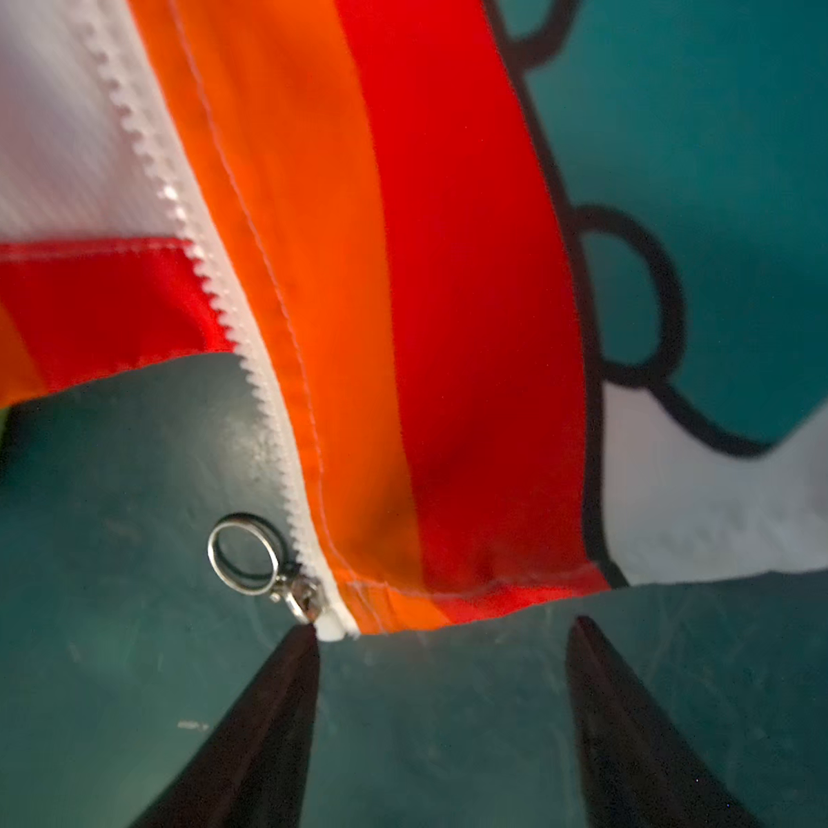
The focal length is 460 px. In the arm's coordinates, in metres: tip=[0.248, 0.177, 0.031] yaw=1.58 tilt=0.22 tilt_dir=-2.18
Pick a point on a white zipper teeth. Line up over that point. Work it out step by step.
White zipper teeth: at (154, 148)
Where the gripper would land: (433, 605)
Offset right in the picture ≈ -0.049 m
Offset up in the picture ≈ 0.087 m
Picture right, in the arm's axes = (cos(yaw), sin(yaw)) = (cos(1.58), sin(1.58)) = (-0.009, 1.000)
Picture up, in the arm's axes = (-sin(yaw), cos(yaw)) = (-1.000, -0.009)
Move = offset right · picture right + offset up · picture up = -0.049 · (-0.009, 1.000) + 0.087 · (-1.000, -0.009) = (-0.087, -0.050) m
Target = tip + move = (0.248, 0.177) + (-0.087, -0.050) = (0.161, 0.127) m
Length of the move = √((-0.087)² + (-0.050)²) = 0.100 m
Lined up before the move (within 0.02 m)? 0.100 ≥ 0.02, so no
